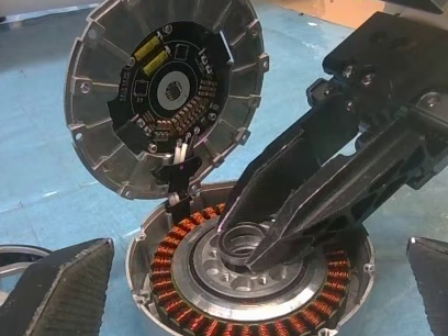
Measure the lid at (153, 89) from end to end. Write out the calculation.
Actual size ≈ 8.6 cm
Endpoints: (80, 158), (249, 2)
Apparent size = sqrt((249 - 80)^2 + (158 - 2)^2) = 230 px
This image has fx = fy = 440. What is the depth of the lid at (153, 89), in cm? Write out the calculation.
Depth = focal length * actual size / apparent size = 440 * 8.6 / 230 = 16.5 cm
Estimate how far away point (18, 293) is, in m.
0.073
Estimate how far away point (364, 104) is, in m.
0.160
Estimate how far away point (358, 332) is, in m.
0.156
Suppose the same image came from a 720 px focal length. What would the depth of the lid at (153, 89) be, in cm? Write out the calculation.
Depth = focal length * actual size / apparent size = 720 * 8.6 / 230 = 26.9 cm
